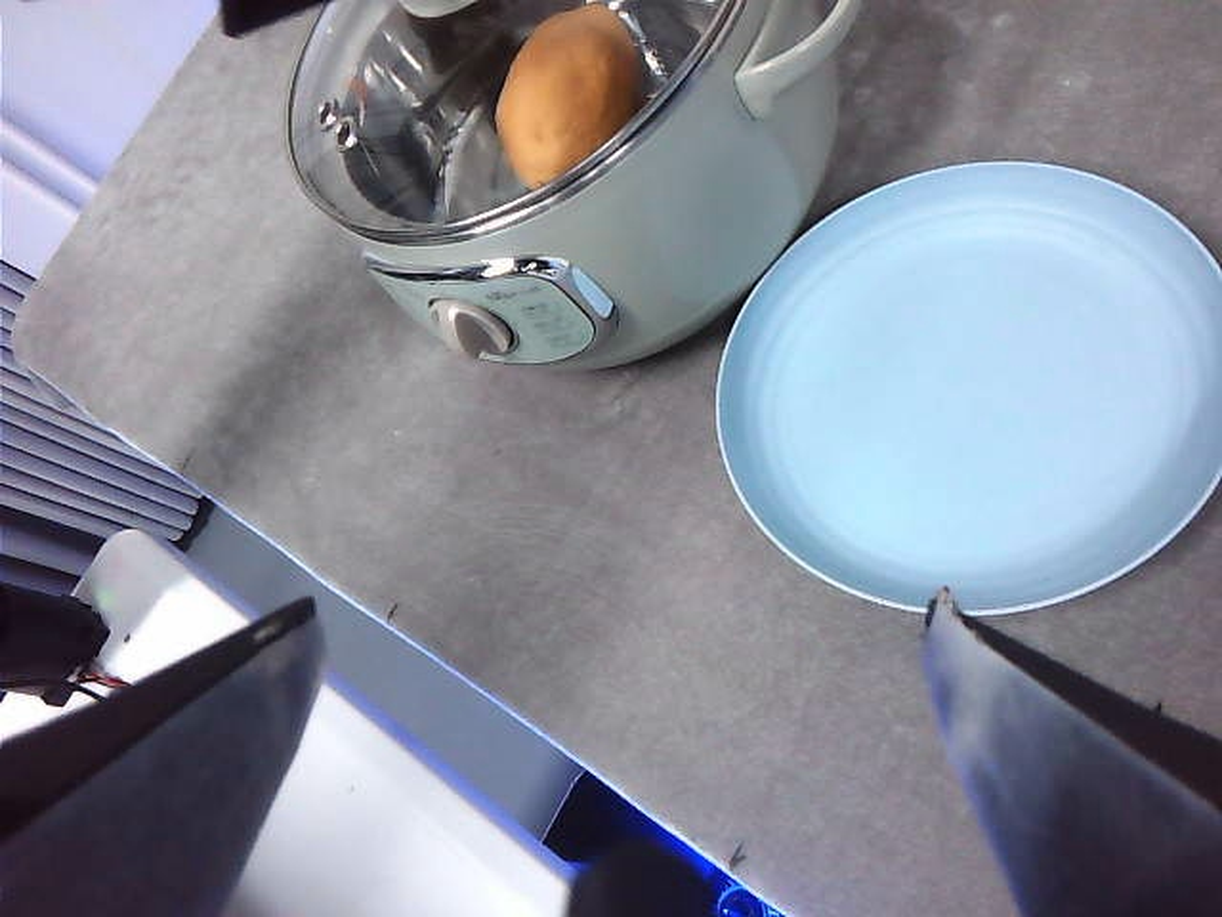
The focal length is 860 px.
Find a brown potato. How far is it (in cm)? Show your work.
Pixel: (569, 94)
Opposite edges: (503, 140), (629, 35)
Size in the image = √((629 - 503)² + (140 - 35)²) = 164 px
Real size ≈ 7.9 cm
Distance from the camera = focal length · real size / size in the image = 860 · 7.9 / 164 = 41.4 cm
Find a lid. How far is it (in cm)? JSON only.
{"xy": [396, 151], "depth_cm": 45.0}
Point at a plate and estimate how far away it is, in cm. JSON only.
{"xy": [969, 383], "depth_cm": 36.6}
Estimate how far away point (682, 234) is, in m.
0.361
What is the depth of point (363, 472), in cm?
50.4
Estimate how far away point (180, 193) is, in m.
0.704
